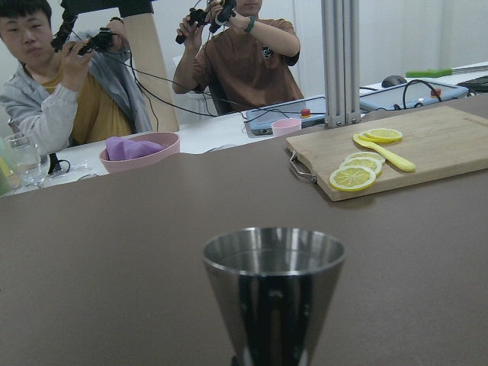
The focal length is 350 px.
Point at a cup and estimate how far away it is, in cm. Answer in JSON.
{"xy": [285, 126], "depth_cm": 90.5}
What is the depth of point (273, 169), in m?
0.595
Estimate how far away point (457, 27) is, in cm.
227.3
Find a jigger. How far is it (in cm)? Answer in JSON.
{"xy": [273, 276], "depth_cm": 10.6}
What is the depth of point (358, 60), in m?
0.676
